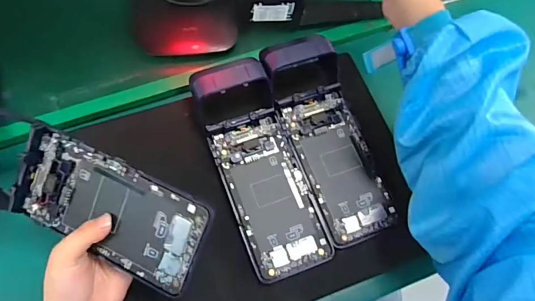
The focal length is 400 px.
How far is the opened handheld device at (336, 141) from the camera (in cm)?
41.5
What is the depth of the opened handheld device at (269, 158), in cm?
39.9
